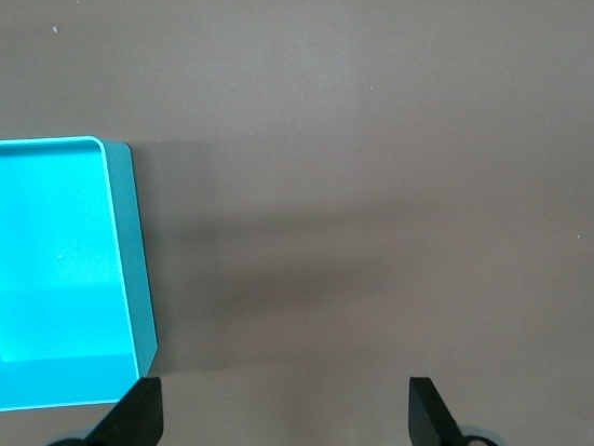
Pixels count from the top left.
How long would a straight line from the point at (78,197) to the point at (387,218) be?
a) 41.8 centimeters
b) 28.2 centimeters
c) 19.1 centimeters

a

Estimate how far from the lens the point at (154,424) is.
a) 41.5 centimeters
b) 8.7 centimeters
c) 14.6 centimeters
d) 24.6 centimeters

c

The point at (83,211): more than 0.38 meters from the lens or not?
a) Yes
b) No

a

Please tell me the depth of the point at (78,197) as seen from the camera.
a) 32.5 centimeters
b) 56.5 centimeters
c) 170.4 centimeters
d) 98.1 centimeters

b

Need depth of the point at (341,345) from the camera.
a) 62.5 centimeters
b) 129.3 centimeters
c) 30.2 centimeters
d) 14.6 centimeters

a

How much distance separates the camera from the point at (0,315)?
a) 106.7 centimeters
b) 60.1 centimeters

b

